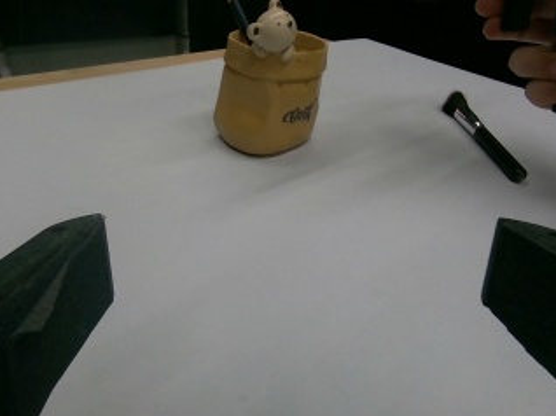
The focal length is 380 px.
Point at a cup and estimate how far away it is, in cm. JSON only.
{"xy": [264, 114], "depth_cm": 27.2}
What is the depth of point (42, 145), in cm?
28.1
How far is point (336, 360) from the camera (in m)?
0.16
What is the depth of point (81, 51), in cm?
156.2
